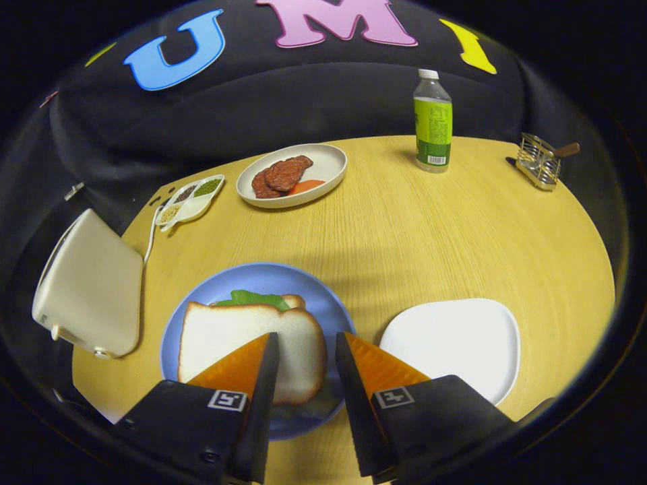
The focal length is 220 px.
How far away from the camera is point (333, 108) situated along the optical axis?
1.443ft

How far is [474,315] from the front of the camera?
15.6cm

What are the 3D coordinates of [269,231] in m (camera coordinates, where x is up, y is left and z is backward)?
(0.018, 0.075, -0.299)

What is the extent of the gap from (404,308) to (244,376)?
0.505ft

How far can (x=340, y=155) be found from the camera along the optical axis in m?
0.368

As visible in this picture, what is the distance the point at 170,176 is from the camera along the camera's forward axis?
0.592 meters

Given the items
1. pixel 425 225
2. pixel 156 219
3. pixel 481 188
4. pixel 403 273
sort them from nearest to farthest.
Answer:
pixel 403 273 < pixel 425 225 < pixel 481 188 < pixel 156 219

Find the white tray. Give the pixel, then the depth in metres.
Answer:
(464, 337), 0.145 metres

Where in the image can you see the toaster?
[94,289]

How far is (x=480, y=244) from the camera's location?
0.699ft

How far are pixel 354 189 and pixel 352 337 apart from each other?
0.852ft

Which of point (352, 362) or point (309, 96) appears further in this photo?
point (309, 96)

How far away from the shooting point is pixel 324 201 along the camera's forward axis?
1.059 feet

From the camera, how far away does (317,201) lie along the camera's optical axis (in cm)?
32.6

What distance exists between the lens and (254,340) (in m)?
0.128

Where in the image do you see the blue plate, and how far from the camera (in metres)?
(267, 273), 0.215 metres

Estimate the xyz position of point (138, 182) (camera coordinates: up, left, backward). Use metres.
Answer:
(0.276, 0.691, -0.587)

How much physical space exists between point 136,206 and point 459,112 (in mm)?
1223

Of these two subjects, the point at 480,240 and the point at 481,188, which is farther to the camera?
the point at 481,188

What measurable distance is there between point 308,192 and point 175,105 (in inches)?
20.23
